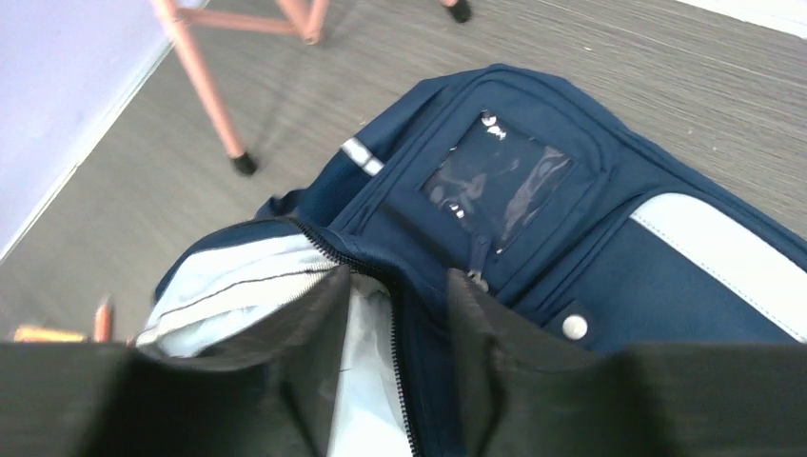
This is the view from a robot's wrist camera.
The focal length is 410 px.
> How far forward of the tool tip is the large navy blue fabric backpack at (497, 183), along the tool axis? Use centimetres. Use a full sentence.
The forward distance from the fingertips along the approach axis to the large navy blue fabric backpack at (497, 183) is 12.4 cm.
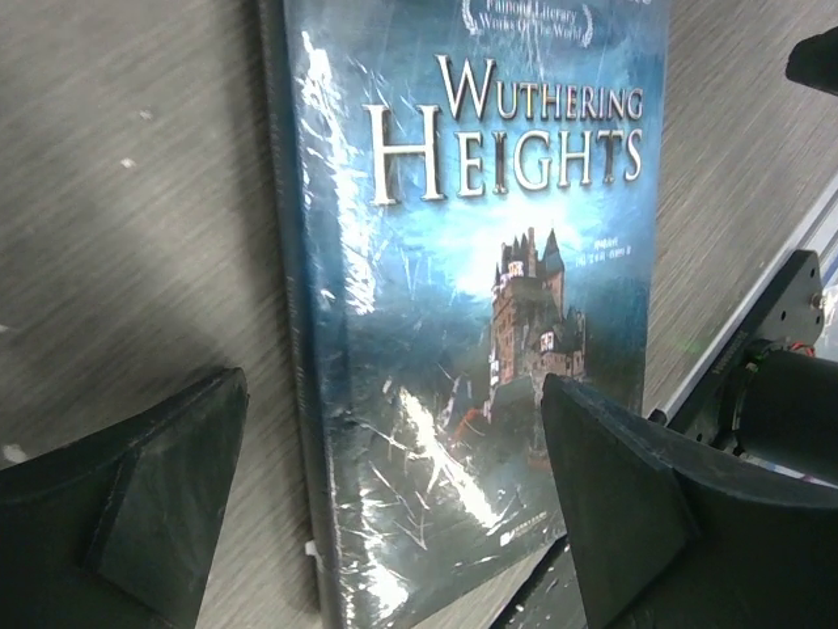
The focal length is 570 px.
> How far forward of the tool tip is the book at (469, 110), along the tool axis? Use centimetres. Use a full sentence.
The forward distance from the fingertips along the approach axis to the book at (469, 110) is 6.0 cm.
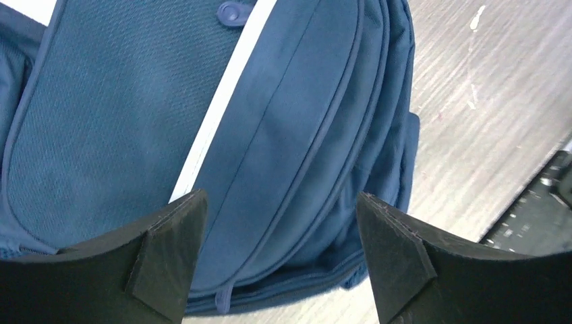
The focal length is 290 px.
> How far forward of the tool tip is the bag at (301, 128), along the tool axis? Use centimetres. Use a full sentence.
The forward distance from the fingertips along the approach axis to the bag at (301, 128) is 4.1 cm.
